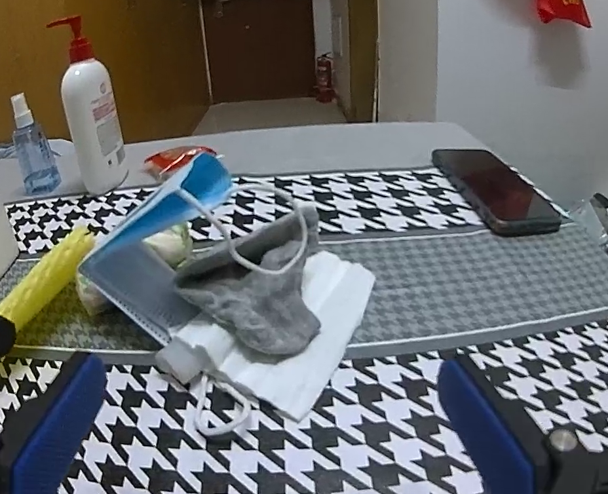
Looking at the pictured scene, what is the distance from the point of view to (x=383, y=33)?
5.742 feet

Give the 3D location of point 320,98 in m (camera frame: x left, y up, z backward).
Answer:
(-0.171, 1.377, -3.567)

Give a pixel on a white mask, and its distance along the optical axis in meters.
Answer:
[310,351], 0.210 meters

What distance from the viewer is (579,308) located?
22.9 cm

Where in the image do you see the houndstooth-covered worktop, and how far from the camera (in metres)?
(565, 384), 0.181 metres

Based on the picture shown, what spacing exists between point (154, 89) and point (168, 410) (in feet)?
7.56

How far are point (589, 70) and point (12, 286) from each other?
70.12 inches

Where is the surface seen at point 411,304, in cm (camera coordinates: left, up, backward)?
(-6.8, -3.6, -24.6)

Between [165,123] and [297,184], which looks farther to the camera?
[165,123]

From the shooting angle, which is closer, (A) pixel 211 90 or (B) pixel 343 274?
(B) pixel 343 274

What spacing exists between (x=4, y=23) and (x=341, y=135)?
4.855ft

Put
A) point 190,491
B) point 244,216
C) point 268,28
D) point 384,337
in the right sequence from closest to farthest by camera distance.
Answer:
point 190,491, point 384,337, point 244,216, point 268,28

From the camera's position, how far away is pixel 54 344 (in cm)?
21.7

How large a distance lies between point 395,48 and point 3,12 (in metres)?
1.65

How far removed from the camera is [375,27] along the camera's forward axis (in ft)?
7.89

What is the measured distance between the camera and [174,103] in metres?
2.51

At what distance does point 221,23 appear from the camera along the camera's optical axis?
3297 mm

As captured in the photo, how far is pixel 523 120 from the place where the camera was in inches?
50.42

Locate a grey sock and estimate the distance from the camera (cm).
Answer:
(264,299), 21.3 cm

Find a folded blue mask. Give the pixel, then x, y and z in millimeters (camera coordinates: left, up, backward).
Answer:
[152,266], at (90, -12, -229)

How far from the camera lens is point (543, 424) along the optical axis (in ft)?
0.53
